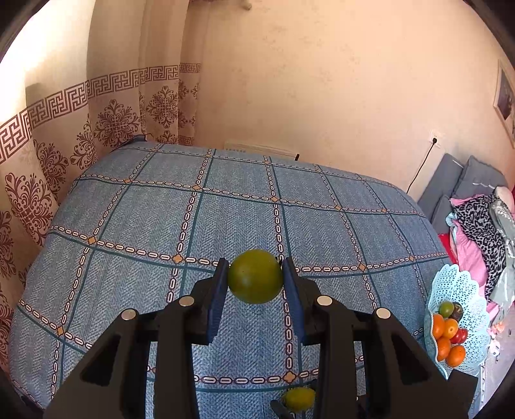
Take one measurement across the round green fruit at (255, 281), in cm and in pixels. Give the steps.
Real span: about 3.4 cm
Endpoints: (255, 248), (255, 304)
Span in the image = 304 - 248 = 56 px
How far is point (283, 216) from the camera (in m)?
0.304
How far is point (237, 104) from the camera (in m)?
0.902
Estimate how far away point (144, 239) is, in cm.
22.1
